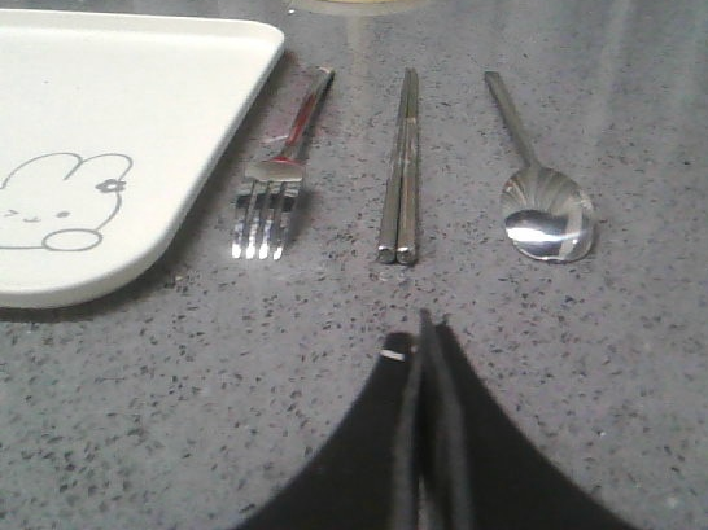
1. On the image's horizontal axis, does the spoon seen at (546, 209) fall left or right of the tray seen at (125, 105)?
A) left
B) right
B) right
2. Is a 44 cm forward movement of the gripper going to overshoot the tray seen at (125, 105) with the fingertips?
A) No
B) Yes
B) Yes
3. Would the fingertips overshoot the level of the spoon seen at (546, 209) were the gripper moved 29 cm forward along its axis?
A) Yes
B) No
A) Yes
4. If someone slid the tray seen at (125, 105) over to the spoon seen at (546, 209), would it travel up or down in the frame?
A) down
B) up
A) down
